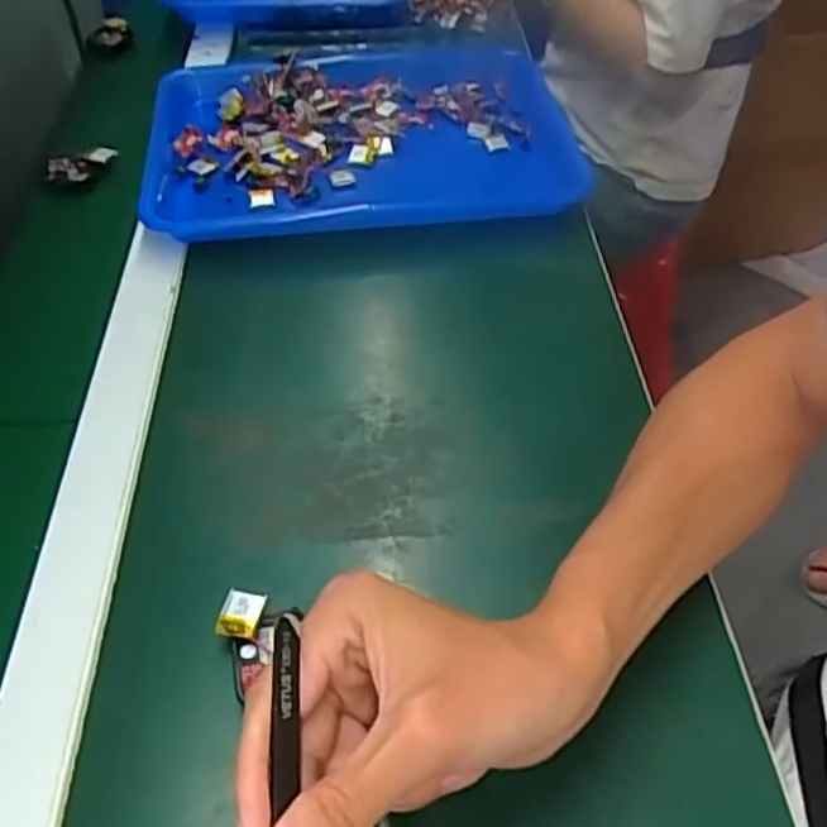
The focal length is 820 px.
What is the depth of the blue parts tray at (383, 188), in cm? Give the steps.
Edge pixels: (141, 180), (581, 148)
Actual span ≈ 37.7 cm
Span in pixels = √((581 − 141)² + (180 − 148)²) = 441 px
Distance = focal length × actual span ÷ span in pixels = 820 × 37.7 ÷ 441 = 70.1 cm
